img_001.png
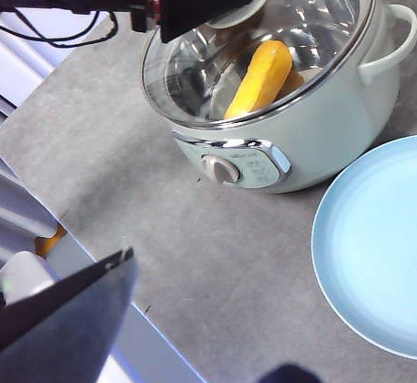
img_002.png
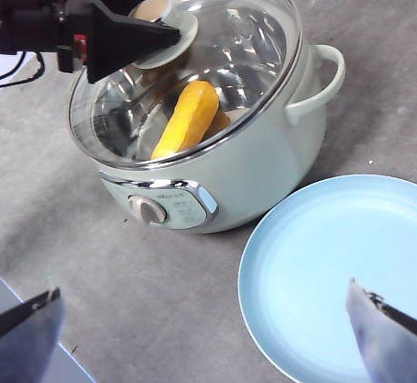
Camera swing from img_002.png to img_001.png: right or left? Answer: left
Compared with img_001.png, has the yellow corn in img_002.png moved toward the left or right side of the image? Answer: left
